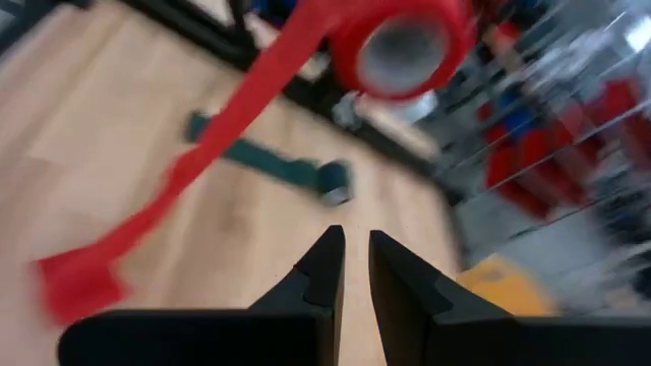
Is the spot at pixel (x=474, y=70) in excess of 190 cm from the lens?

Yep

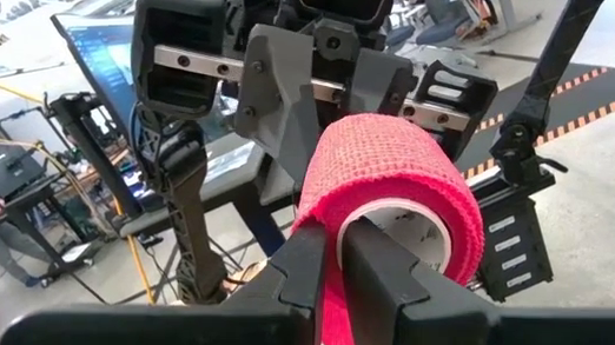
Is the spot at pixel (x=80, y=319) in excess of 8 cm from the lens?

Nope

